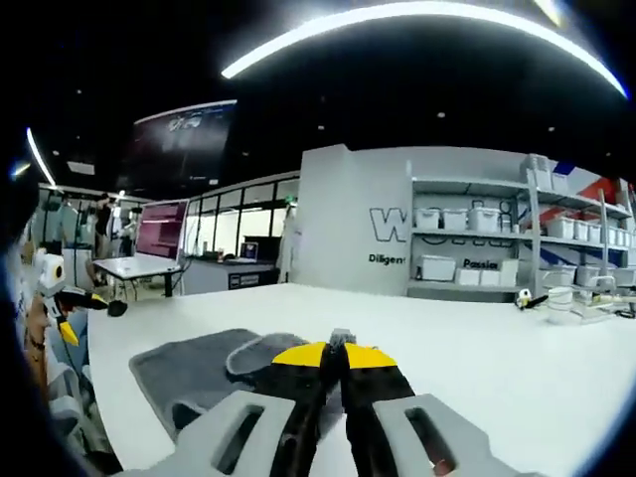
Operator: Please identify which of point (313,190) and point (262,180) is nearest the camera.
Robot: point (313,190)
Operator: Compare point (270,301) with the grey cloth seen at (189,368): which one is closer to the camera?
Robot: the grey cloth seen at (189,368)
Operator: Where along the depth axis is point (303,175), counting from the camera?
Robot: 3.13 metres
Operator: Quick one: point (297,240) or point (318,73), which is farther out from the camera?
Robot: point (297,240)
Operator: What is the depth value of point (351,184)?
Robot: 2.99 metres
